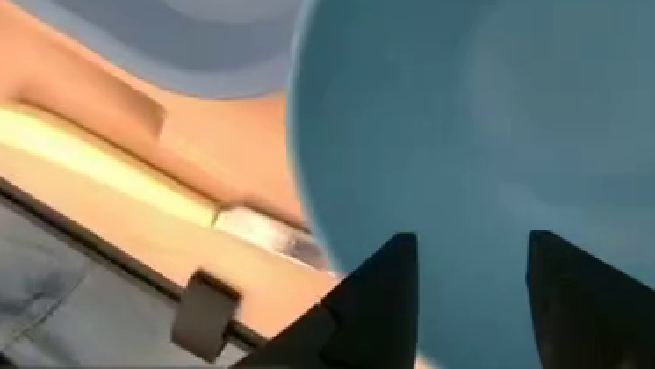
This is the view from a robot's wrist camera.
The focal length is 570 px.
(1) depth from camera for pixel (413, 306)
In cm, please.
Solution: I'd estimate 8.9cm.
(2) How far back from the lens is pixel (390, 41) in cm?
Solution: About 13.8cm from the camera.
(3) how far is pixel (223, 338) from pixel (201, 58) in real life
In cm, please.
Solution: 15.4cm
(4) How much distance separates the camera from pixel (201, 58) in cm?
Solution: Around 19.5cm.
